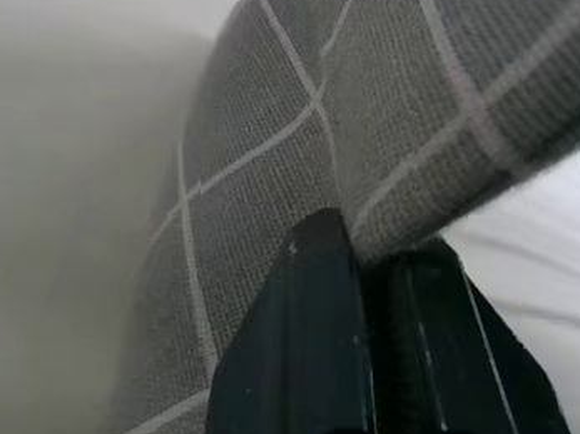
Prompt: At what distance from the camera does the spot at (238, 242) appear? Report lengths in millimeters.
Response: About 112 millimeters from the camera.

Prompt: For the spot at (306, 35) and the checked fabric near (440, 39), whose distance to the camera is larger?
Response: The spot at (306, 35) is the more distant one.

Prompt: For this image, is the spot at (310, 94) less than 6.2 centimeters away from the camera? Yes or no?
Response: no

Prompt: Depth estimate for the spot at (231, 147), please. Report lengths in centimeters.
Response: Roughly 12.5 centimeters.

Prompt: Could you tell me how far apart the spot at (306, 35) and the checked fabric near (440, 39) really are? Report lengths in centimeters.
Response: Straight line: 4.7 centimeters.

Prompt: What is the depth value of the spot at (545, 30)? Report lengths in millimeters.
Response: About 64 millimeters from the camera.

